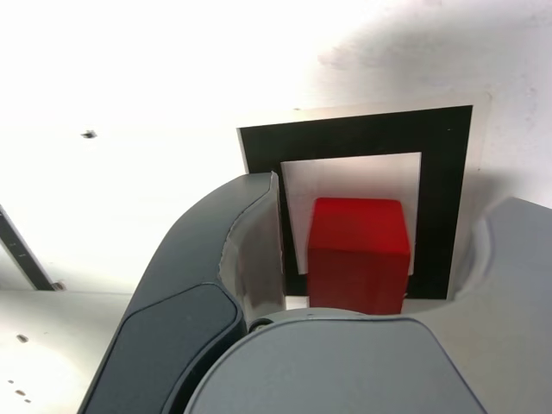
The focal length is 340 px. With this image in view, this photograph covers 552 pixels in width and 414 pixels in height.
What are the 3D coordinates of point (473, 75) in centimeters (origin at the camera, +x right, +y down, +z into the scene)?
(7.5, -5.0, 12.5)

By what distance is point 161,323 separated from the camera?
2.66 inches

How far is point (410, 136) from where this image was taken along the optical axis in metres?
0.142

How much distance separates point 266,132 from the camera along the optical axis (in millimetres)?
153

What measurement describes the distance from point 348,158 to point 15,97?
0.169 m

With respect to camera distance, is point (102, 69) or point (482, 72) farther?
point (102, 69)

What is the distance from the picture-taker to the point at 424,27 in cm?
12.0

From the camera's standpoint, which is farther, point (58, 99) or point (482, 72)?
point (58, 99)

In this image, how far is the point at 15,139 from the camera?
0.599ft

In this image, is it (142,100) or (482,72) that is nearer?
(482,72)

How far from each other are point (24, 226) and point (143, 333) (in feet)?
0.675

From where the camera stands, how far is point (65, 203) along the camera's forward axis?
0.201 m

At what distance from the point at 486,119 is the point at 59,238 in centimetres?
24.6

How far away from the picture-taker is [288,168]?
160 mm

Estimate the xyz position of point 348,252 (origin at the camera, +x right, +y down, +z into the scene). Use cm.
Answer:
(2.9, 1.7, 13.1)

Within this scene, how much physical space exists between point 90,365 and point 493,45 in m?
0.364

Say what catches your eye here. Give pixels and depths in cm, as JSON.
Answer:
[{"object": "red cube", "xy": [358, 254], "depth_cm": 13.0}]

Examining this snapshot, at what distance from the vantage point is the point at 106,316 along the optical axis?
0.255 m
